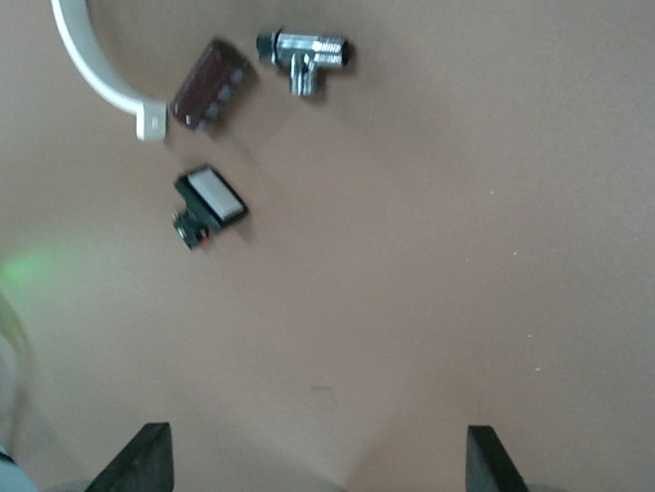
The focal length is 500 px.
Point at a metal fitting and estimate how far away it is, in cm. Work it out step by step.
Location: (299, 52)
Edge pixels: (262, 59), (341, 68)
Size in the image = √((341 - 262)² + (68 - 59)²) = 80 px
True size ≈ 5.1 cm
Depth = focal length × true size / size in the image = 500 × 5.1 / 80 = 31.9 cm
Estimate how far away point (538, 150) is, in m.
0.298
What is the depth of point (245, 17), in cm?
33.8
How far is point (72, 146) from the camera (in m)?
0.437
